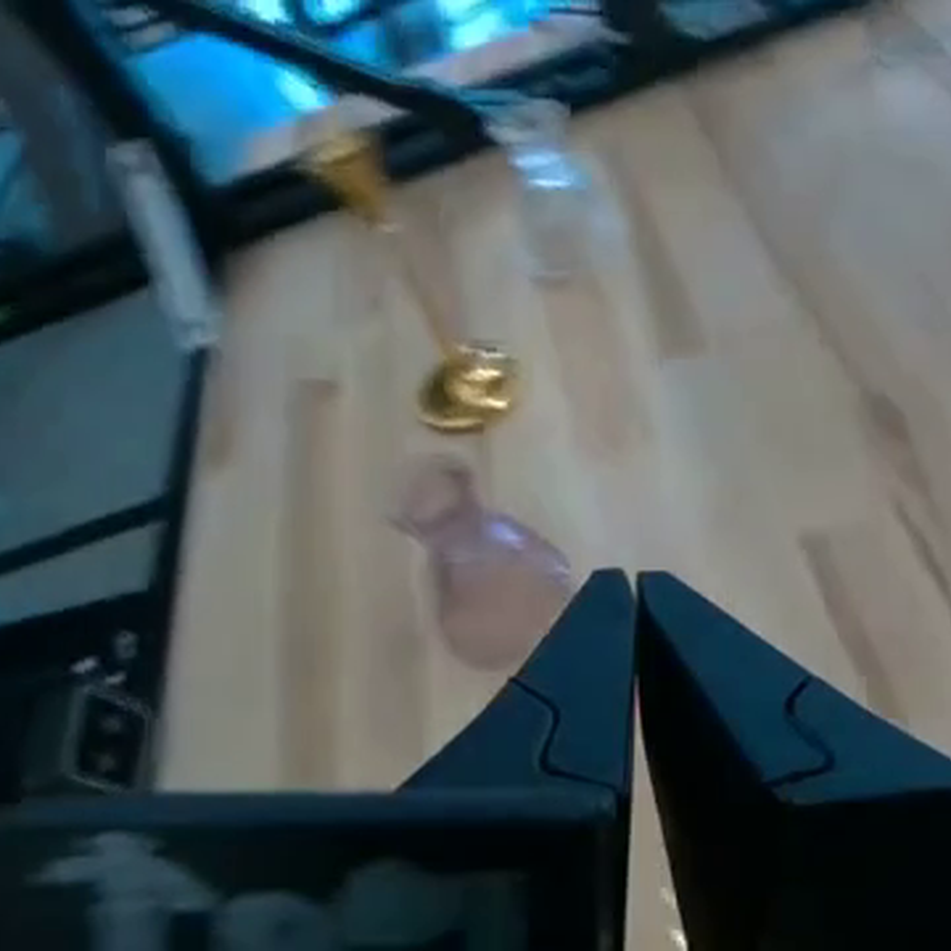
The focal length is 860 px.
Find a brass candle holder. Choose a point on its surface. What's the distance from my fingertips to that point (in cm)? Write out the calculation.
Where the fingertips would meet: pixel (650, 617), depth ≈ 10.9 cm
Brass candle holder: pixel (468, 394), depth ≈ 48.1 cm
Forward = object depth - fingertip depth = 48.1 - 10.9 = 37.2 cm
Right of the fingertips ≈ -6.5 cm
Down from the fingertips ≈ -6.1 cm
Total distance = √(forward² + right² + down²) = √(37.2² + (-6.5)² + (-6.1)²) = 38.3 cm
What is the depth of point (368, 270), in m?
0.61
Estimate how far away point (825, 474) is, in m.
0.39
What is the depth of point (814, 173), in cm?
52.6
